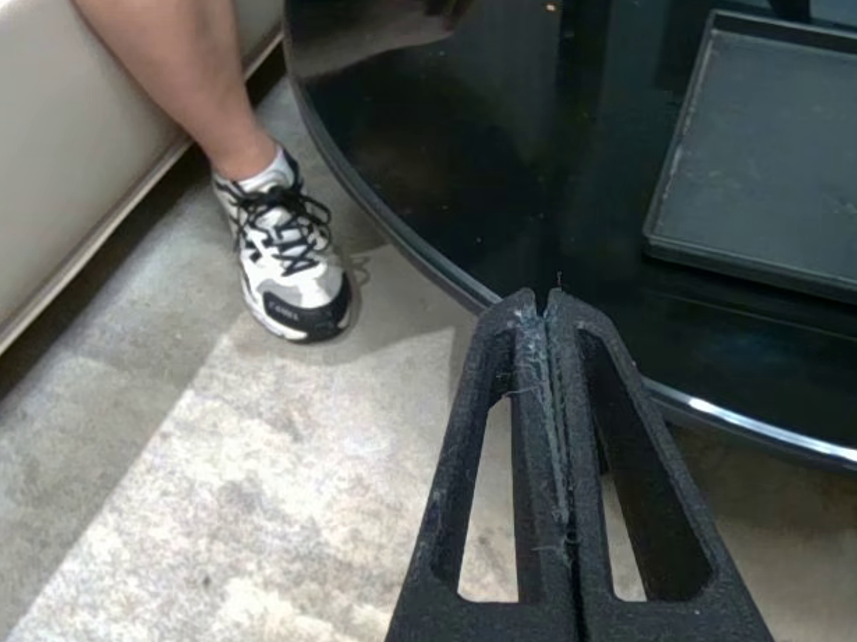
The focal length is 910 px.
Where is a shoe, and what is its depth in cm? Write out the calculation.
Location: (291, 269)
Edge pixels: (262, 175), (313, 342)
Span in pixels = sqrt((313 - 262)^2 + (342 - 175)^2) = 175 px
Physical span: about 19.1 cm
Distance = focal length * physical span / span in pixels = 910 * 19.1 / 175 = 99.3 cm
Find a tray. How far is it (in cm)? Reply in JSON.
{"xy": [813, 202], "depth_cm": 52.9}
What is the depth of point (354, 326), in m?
1.072
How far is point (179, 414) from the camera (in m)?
1.002
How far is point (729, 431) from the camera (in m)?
0.436
